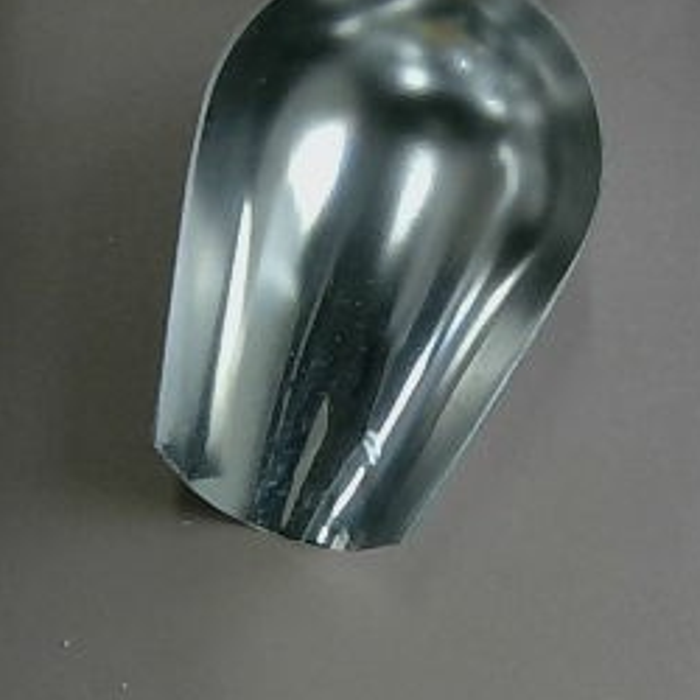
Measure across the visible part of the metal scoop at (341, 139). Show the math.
True span ~ 9.5 cm
Edges: (200, 118), (599, 178)
Span in pixels = sqrt((599 - 200)**2 + (178 - 118)**2) = 403 px
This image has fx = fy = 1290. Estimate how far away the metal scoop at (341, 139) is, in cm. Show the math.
Distance = focal length * true span / span in pixels = 1290 * 9.5 / 403 = 30.4 cm
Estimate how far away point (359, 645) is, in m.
0.34
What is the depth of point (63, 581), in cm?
33.8
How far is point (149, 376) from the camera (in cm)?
34.2
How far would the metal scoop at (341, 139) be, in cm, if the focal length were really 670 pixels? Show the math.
Distance = focal length * true span / span in pixels = 670 * 9.5 / 403 = 15.8 cm
